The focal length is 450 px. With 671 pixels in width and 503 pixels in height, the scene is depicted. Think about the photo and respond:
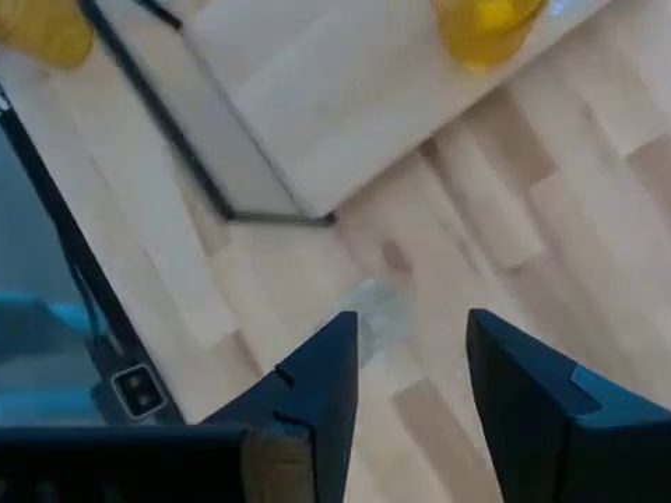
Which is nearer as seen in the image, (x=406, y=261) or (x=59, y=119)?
(x=406, y=261)

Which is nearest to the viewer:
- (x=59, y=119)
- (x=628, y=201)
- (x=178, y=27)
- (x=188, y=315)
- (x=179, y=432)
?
(x=179, y=432)

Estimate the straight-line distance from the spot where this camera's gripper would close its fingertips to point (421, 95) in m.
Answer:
0.27

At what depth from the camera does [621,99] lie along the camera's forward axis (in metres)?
0.34

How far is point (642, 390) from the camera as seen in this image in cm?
34.1

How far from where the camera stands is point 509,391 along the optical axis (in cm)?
7.7

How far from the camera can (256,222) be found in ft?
1.38

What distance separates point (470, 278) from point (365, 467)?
0.19 meters

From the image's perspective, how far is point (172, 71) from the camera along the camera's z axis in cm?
43.7

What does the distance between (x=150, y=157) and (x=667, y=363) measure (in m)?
0.48

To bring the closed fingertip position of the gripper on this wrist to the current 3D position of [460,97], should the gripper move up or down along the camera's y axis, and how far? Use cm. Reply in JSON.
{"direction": "up", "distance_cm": 13.2}

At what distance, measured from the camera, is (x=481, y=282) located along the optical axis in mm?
371

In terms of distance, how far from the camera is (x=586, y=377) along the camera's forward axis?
0.07 metres

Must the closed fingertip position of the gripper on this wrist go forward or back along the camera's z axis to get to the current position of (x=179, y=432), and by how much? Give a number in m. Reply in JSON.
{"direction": "back", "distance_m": 0.071}

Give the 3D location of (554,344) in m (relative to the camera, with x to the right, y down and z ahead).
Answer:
(0.178, 0.076, 0.357)

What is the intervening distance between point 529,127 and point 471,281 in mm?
134

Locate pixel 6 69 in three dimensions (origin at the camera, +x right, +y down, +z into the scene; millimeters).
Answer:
(-331, -184, 484)

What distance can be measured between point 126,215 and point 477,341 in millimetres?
429

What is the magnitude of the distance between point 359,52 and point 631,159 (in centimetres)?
22.8

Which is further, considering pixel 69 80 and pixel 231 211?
pixel 69 80

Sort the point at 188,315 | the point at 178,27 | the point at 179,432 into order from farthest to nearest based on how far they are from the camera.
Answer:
the point at 188,315
the point at 178,27
the point at 179,432

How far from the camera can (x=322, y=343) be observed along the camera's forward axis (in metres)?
0.09

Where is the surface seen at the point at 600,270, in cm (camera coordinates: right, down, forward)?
(21.1, 1.5, 34.8)

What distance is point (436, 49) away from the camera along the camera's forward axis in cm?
33.3

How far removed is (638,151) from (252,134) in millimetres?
305

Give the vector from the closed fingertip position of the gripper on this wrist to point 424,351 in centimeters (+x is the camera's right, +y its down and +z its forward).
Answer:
(5.7, 6.6, 27.5)

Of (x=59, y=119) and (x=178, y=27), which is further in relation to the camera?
(x=59, y=119)
